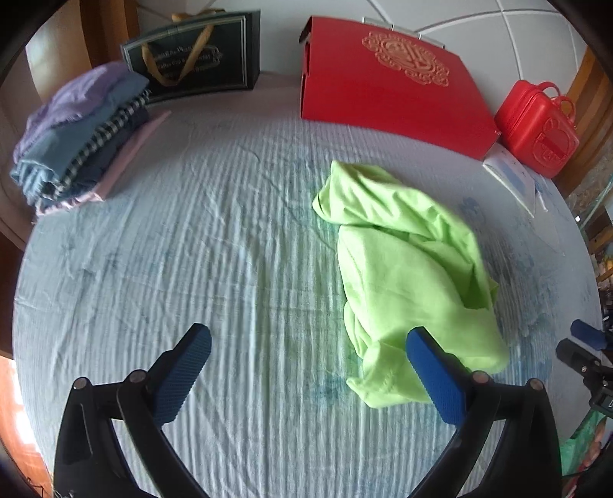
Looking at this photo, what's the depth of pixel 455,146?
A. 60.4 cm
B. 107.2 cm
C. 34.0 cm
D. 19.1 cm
C
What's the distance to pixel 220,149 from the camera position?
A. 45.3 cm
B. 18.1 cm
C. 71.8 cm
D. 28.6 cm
D
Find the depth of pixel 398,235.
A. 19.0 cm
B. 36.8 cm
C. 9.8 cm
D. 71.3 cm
A
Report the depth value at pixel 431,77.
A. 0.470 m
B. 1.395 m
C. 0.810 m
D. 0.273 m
D
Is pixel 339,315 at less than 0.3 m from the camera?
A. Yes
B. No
A
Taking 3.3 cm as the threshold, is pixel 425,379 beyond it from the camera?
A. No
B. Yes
B
